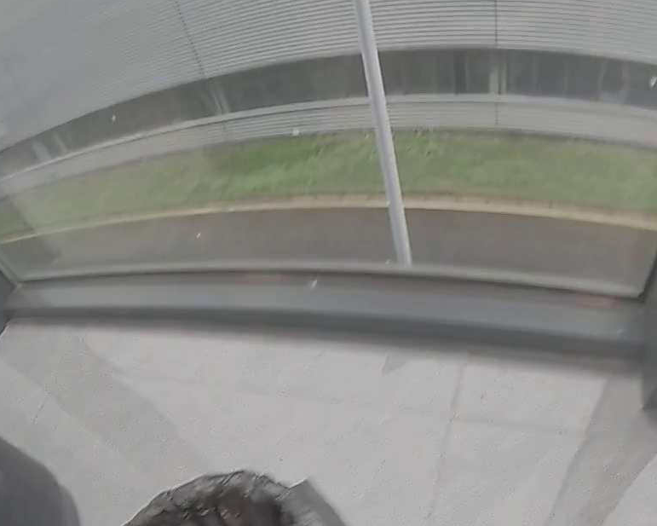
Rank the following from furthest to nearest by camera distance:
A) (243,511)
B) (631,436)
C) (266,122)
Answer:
(266,122) > (631,436) > (243,511)

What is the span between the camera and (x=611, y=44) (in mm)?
397

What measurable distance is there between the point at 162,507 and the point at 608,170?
0.58 m

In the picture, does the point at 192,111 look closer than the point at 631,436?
No

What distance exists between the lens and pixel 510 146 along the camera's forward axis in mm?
514

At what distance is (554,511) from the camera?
412 millimetres

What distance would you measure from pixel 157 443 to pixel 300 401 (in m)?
0.24

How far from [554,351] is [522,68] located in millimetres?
374

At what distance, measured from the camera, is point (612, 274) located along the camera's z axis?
1.820 feet

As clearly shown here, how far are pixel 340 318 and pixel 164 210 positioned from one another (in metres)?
0.36

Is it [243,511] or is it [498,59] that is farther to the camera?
[498,59]

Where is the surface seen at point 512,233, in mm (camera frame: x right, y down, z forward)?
(246, -50, 584)

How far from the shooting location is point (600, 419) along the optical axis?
1.577 ft

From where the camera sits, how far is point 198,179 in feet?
2.34

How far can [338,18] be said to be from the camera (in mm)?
492

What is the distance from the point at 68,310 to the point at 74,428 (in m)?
0.31

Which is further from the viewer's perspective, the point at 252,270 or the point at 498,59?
the point at 252,270

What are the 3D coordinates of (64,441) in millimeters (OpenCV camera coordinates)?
(-486, 277, 709)

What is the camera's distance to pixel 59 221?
2.911 ft

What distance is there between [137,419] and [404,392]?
0.44 m

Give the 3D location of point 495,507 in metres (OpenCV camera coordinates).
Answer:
(0.194, 0.281, 0.438)

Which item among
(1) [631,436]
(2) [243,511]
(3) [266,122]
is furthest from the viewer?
(3) [266,122]

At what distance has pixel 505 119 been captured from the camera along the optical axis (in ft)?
1.63
